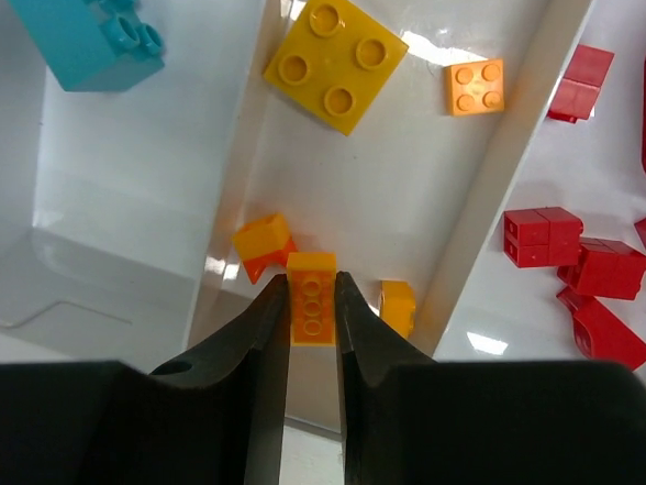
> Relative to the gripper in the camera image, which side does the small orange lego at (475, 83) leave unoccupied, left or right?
left
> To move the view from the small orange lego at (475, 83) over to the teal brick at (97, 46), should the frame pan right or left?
left
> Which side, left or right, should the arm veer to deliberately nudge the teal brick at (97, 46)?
left
